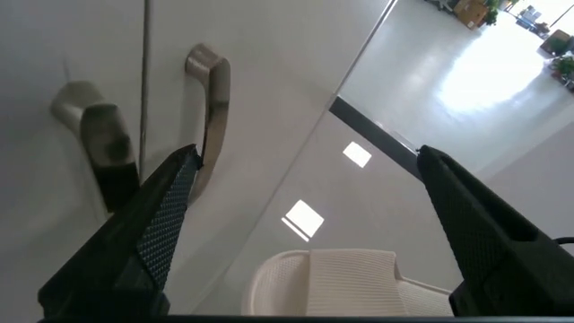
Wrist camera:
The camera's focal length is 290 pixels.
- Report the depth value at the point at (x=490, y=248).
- Around 3.1 in.
